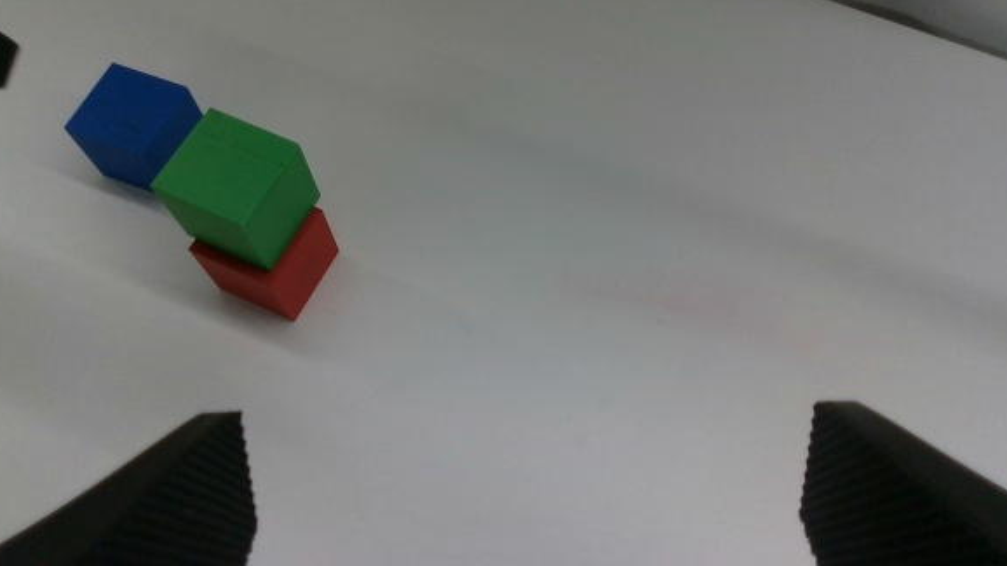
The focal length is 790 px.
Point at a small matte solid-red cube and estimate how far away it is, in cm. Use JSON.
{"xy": [277, 288], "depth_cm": 41.9}
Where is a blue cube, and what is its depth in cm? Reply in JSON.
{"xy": [133, 121], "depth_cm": 45.0}
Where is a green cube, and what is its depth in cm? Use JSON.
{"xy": [234, 185], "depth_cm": 38.1}
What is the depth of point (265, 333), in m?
0.443
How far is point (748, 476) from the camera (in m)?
0.406
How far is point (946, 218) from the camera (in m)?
0.477
